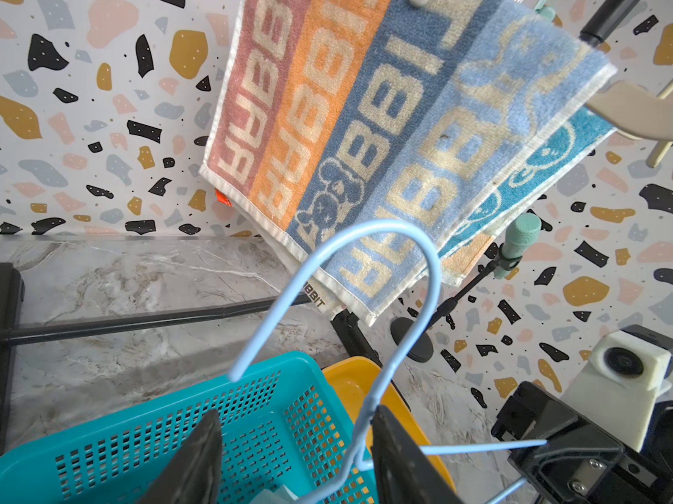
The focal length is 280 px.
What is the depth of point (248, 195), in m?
0.309
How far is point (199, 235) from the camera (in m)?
0.658
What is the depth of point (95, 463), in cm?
28.4
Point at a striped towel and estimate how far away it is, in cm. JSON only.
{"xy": [386, 108], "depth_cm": 19.8}
